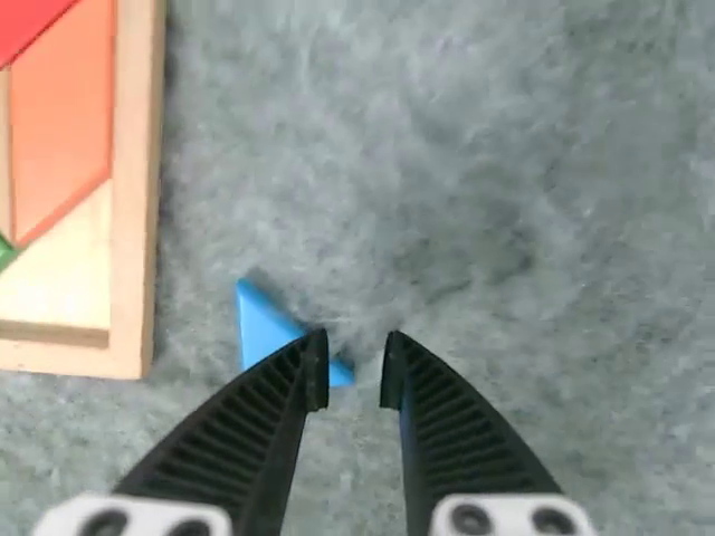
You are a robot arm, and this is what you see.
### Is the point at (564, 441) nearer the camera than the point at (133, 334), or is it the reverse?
the point at (133, 334)

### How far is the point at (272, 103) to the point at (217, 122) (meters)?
about 0.017 m

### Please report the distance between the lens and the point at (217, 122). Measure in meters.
about 0.146 m

